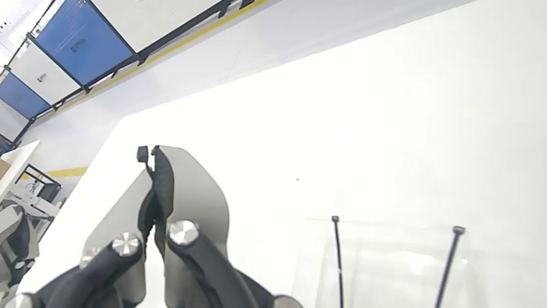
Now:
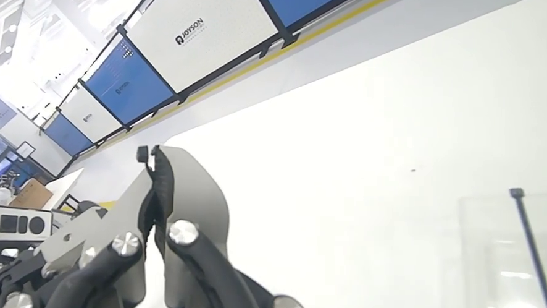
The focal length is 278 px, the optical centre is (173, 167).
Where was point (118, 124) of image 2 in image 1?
[76, 85]
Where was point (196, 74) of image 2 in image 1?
[155, 33]
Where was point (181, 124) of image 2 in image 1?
[144, 88]
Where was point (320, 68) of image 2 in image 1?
[276, 34]
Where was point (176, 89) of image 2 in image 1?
[136, 49]
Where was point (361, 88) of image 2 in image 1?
[277, 92]
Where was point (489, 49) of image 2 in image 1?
[365, 73]
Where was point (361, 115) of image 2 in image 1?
[272, 120]
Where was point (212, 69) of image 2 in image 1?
[172, 28]
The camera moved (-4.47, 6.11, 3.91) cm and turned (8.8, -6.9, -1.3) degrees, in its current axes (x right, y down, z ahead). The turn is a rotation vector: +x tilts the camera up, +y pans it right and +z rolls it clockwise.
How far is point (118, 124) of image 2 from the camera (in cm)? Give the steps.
In image 1: (76, 85)
Lens distortion: small
With the camera's turn undone = (76, 85) rotated by (-8.8, 6.9, 1.3) degrees = (116, 130)
Parallax in y = 130 − 124 = 6 px, too small to triangulate
Depth by eye ≈ 397.4 cm
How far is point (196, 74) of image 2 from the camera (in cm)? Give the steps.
In image 1: (155, 33)
Lens distortion: small
With the camera's turn undone = (155, 33) rotated by (-8.8, 6.9, 1.3) degrees = (191, 82)
Parallax in y = 82 − 74 = 8 px, too small to triangulate
Depth by eye ≈ 281.2 cm
